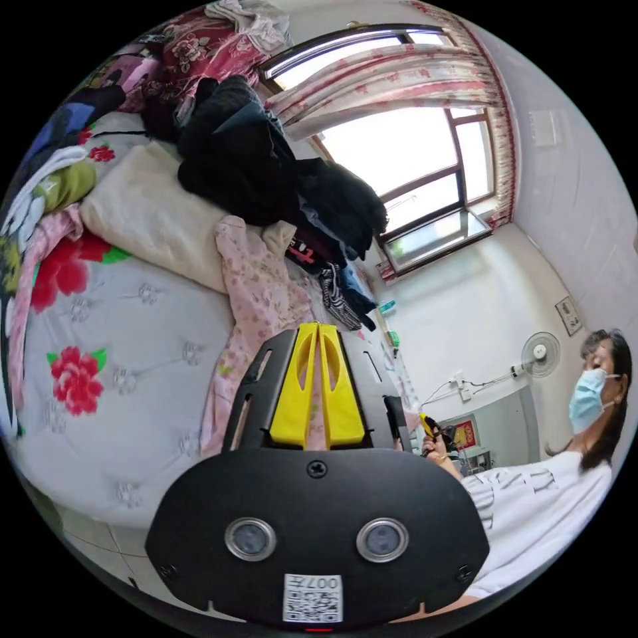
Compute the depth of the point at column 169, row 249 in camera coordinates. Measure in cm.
25 cm

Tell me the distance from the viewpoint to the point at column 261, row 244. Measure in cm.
48 cm

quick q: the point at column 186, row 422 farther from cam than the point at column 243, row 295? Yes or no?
no

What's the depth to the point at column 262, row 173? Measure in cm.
40 cm

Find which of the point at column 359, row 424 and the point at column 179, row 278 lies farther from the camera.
the point at column 179, row 278

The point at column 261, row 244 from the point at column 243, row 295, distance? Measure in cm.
19 cm

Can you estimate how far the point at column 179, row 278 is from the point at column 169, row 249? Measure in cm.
6 cm

